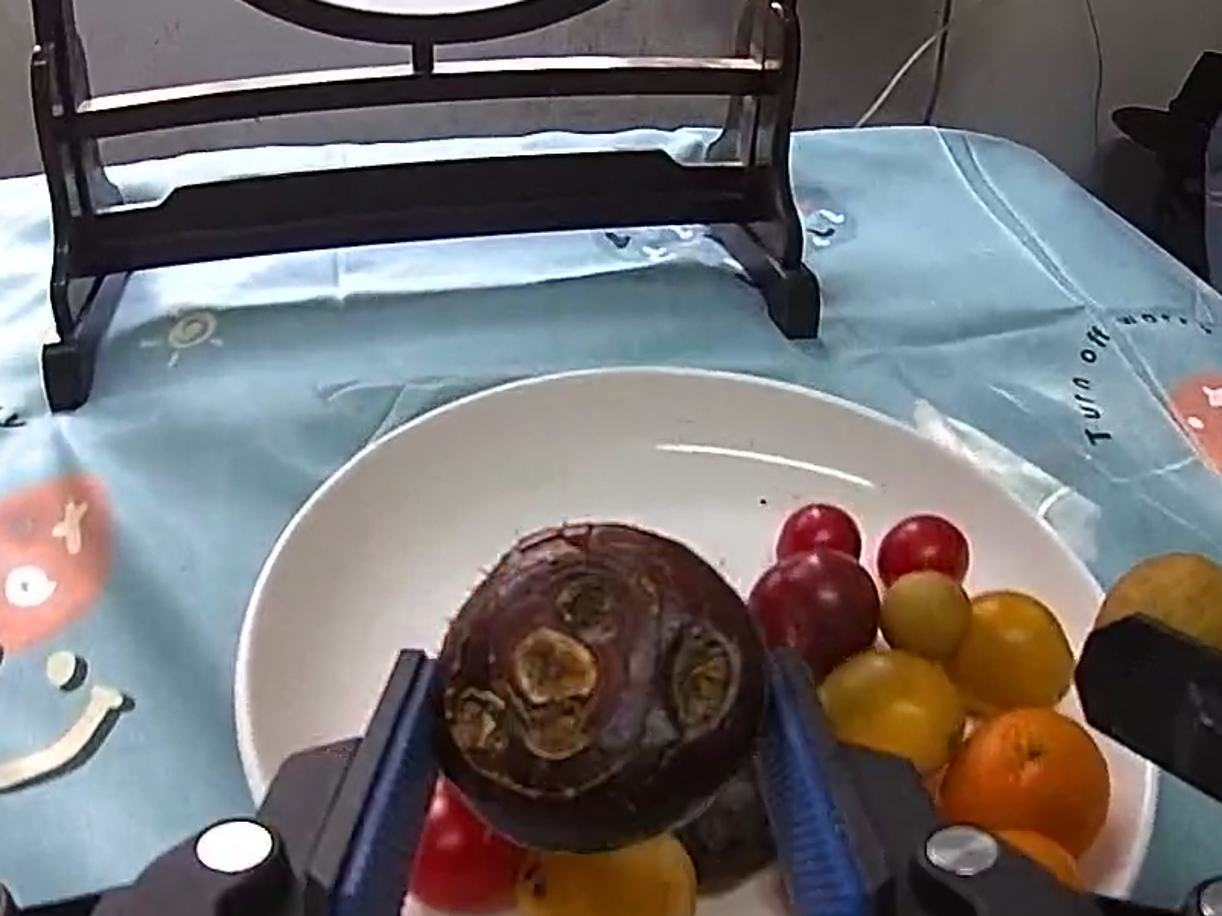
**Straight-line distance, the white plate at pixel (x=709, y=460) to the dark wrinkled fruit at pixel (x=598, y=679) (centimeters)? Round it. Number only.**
24

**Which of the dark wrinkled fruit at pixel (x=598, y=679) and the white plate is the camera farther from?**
white plate

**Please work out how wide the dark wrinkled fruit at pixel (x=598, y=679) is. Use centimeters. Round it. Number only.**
4

